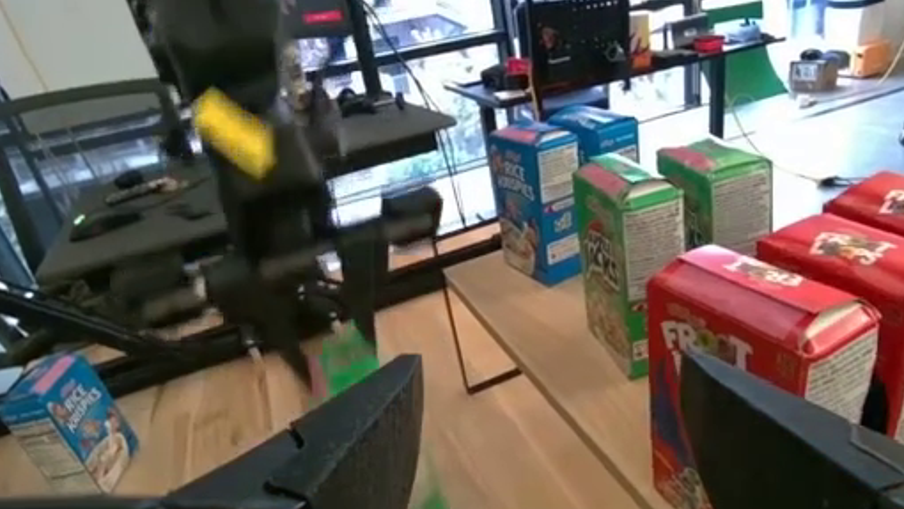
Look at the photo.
| nearer item, the blue cereal box seen at (61,415) vs the red box seen at (743,311) | red box |
| the blue cereal box seen at (61,415) overall length (millimeters) | 136 |
